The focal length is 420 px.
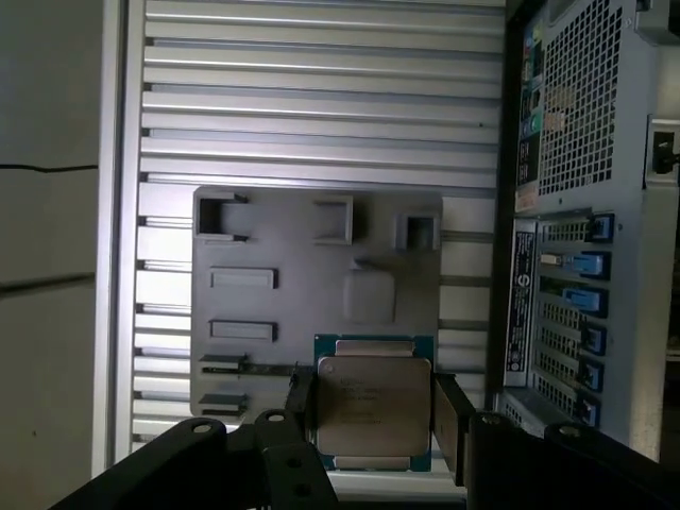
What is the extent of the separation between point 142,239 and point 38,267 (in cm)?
109.5

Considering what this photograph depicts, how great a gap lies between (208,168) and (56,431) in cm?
128.4

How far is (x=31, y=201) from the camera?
1.211 meters

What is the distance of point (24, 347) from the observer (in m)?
1.225

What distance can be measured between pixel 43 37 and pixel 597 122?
1.500 meters

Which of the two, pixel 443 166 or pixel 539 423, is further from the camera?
pixel 443 166

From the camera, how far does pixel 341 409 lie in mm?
158

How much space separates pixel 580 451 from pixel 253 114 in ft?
1.151

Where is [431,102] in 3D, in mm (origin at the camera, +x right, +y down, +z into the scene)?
(80, -139, 368)

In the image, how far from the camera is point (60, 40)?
119.8 cm

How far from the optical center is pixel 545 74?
30.5 centimetres

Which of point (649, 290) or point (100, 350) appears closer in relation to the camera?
point (649, 290)

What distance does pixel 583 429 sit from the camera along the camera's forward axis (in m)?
0.108

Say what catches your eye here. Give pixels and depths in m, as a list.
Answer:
- cpu [373,409]: 0.157 m

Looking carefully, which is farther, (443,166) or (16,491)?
(16,491)

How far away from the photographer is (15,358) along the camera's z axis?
122.8cm

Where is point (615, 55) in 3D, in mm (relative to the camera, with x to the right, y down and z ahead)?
(149, -111, 225)

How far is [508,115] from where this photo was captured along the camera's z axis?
1.145 feet
